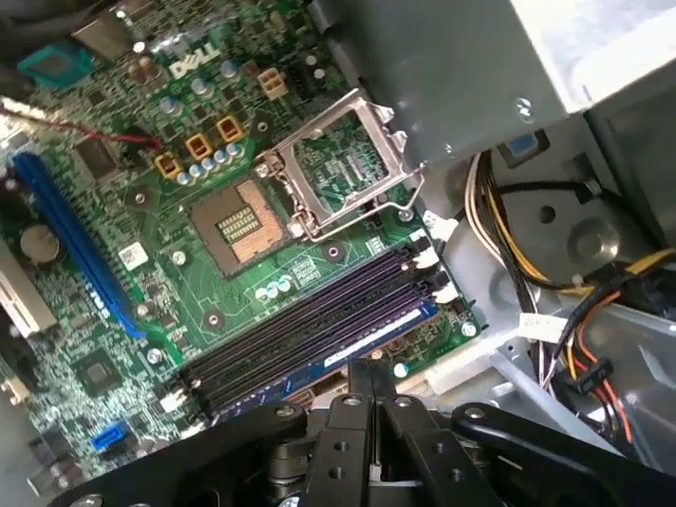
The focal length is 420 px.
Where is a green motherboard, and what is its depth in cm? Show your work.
Location: (195, 290)
Opposite edges: (63, 90), (260, 321)
Apparent span = sqrt((260 - 63)**2 + (321 - 90)**2) = 304 px
Real span ~ 15.6 cm
Depth = focal length * real span / apparent span = 420 * 15.6 / 304 = 21.6 cm
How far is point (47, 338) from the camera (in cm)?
22.4
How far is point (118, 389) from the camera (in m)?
0.229
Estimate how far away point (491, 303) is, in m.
0.237
